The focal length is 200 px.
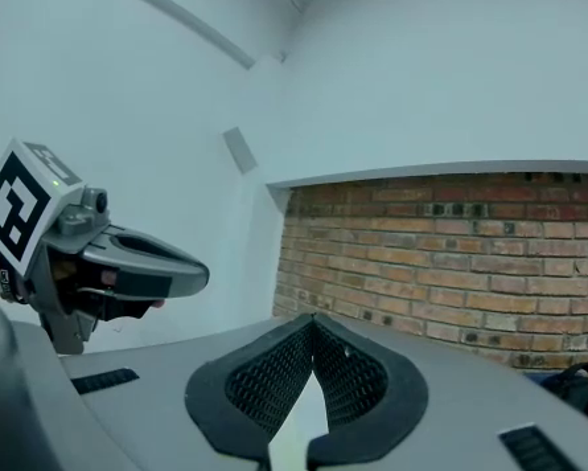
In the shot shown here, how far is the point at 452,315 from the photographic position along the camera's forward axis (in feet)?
1.674

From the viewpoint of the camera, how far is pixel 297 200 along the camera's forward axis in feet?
3.353

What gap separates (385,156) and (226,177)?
0.752m

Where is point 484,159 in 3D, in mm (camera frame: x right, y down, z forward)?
(515, -198, 382)

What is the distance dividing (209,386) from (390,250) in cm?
73.2

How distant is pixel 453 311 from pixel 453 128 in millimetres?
570

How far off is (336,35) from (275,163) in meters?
0.851

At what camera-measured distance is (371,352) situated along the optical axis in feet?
0.228

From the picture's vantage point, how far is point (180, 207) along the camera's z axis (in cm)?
83.3

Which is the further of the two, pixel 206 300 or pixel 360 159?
pixel 206 300

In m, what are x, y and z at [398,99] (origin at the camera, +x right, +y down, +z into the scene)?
(0.365, -0.478, 0.558)

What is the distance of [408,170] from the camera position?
1.859 feet

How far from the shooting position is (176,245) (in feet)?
2.729

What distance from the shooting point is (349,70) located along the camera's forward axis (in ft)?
2.338

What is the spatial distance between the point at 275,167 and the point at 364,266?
611 mm

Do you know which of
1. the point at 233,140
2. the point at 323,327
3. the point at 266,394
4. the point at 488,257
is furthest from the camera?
the point at 233,140

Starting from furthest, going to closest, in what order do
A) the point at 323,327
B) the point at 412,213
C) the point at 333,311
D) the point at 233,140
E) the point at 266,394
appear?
the point at 233,140 > the point at 333,311 > the point at 412,213 > the point at 323,327 > the point at 266,394

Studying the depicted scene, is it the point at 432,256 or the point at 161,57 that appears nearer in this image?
the point at 432,256

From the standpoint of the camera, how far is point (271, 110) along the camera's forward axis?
0.968 meters

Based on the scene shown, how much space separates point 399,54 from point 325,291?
3.428 feet

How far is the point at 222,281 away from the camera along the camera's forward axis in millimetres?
983

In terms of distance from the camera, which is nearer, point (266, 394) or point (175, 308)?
point (266, 394)

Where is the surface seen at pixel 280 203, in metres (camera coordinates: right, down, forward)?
(-0.071, -0.171, 1.050)
